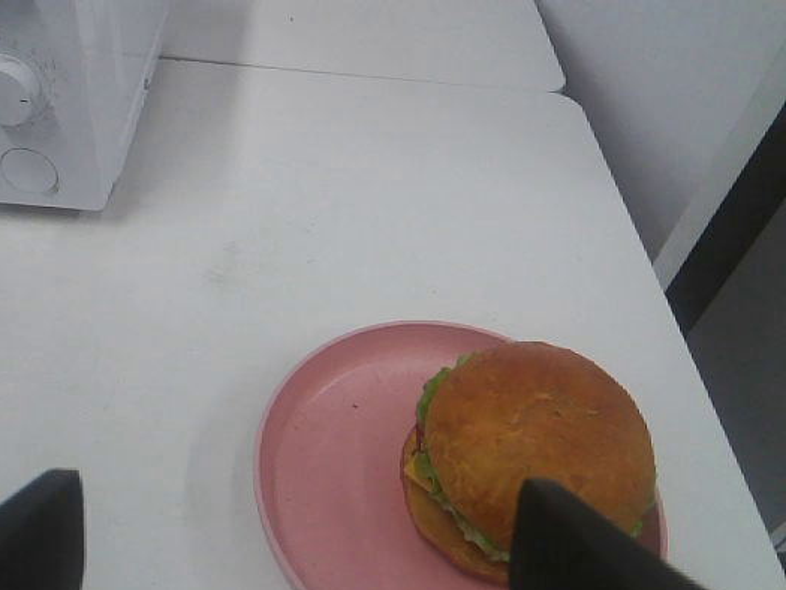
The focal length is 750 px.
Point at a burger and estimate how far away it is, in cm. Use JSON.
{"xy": [532, 449], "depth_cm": 30.7}
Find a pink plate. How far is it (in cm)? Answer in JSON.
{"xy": [322, 493], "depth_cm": 38.6}
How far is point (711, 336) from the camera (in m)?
0.656
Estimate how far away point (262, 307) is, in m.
0.485
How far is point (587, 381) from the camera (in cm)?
32.8
